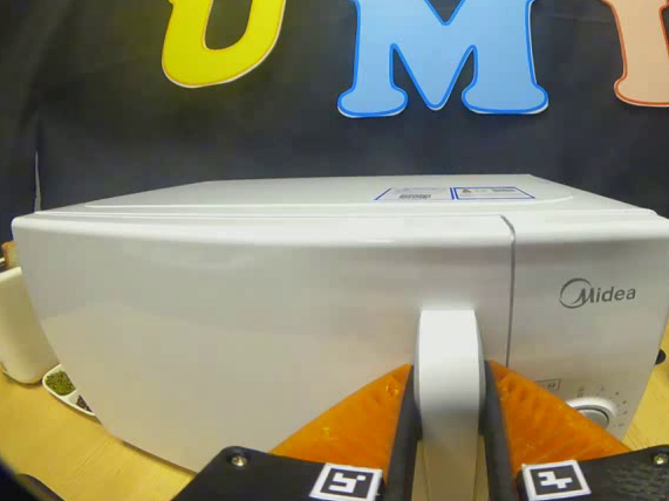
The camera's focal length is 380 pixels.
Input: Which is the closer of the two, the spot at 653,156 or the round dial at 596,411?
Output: The round dial at 596,411.
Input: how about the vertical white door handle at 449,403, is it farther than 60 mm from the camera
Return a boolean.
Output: True
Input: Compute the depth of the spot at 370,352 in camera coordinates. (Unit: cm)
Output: About 13.7 cm.
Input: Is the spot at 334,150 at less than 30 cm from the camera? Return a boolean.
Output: False
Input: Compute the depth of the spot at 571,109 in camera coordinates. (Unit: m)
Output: About 0.449 m.
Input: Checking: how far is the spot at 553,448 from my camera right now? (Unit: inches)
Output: About 2.9 in.
